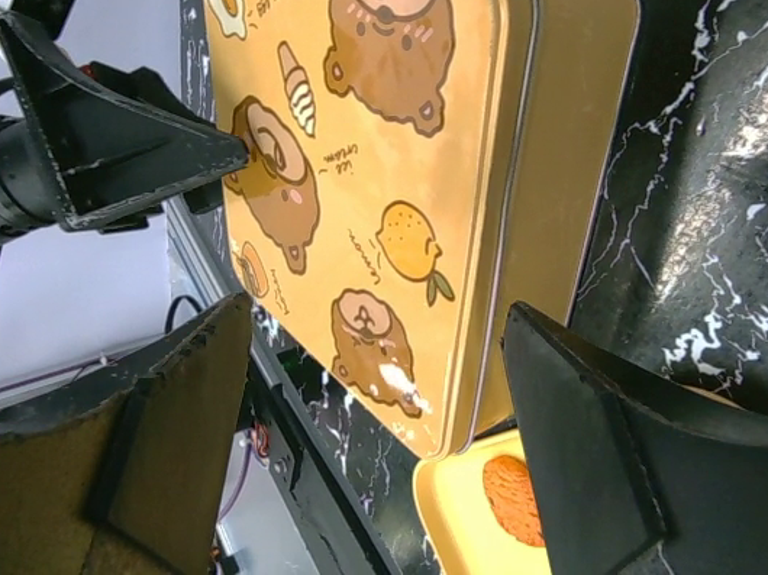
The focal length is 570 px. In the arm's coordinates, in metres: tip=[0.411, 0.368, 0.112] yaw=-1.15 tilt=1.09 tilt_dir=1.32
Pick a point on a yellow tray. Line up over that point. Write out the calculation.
Yellow tray: pixel (470, 542)
Spot straight below the gripper: (495, 272)
Gap right in the picture ≈ -0.063 m
Gap up in the picture ≈ -0.188 m
Picture right, in the arm's axes = (cos(yaw), sin(yaw)) = (cos(-1.15), sin(-1.15)) = (0.408, -0.913)
Picture up, in the arm's axes = (-sin(yaw), cos(yaw)) = (0.913, 0.408)
Move = gap right × picture right + gap up × picture up = -0.063 × (0.408, -0.913) + (-0.188) × (0.913, 0.408) = (-0.197, -0.019) m
Target = tip + move = (0.411, 0.368) + (-0.197, -0.019) = (0.214, 0.349) m
Length of the move = √((-0.197)² + (-0.019)²) = 0.198 m
Already lined up (within 0.02 m)? 0.198 ≥ 0.02, so no
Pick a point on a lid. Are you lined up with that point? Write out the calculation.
Lid: pixel (367, 49)
Spot straight below the gripper: (495, 272)
Gap right in the picture ≈ -0.048 m
Gap up in the picture ≈ 0.066 m
Picture right, in the arm's axes = (cos(yaw), sin(yaw)) = (cos(-1.15), sin(-1.15)) = (0.408, -0.913)
Picture up, in the arm's axes = (-sin(yaw), cos(yaw)) = (0.913, 0.408)
Move = gap right × picture right + gap up × picture up = -0.048 × (0.408, -0.913) + 0.066 × (0.913, 0.408) = (0.041, 0.071) m
Target = tip + move = (0.411, 0.368) + (0.041, 0.071) = (0.452, 0.439) m
Length of the move = √(0.041² + 0.071²) = 0.082 m
Lined up (within 0.02 m)? 0.082 ≥ 0.02, so no
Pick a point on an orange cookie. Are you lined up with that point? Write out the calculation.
Orange cookie: pixel (506, 477)
Spot straight below the gripper: (495, 272)
Gap right in the picture ≈ -0.033 m
Gap up in the picture ≈ -0.121 m
Picture right, in the arm's axes = (cos(yaw), sin(yaw)) = (cos(-1.15), sin(-1.15)) = (0.408, -0.913)
Picture up, in the arm's axes = (-sin(yaw), cos(yaw)) = (0.913, 0.408)
Move = gap right × picture right + gap up × picture up = -0.033 × (0.408, -0.913) + (-0.121) × (0.913, 0.408) = (-0.124, -0.019) m
Target = tip + move = (0.411, 0.368) + (-0.124, -0.019) = (0.287, 0.349) m
Length of the move = √((-0.124)² + (-0.019)²) = 0.125 m
Lined up (within 0.02 m)? 0.125 ≥ 0.02, so no
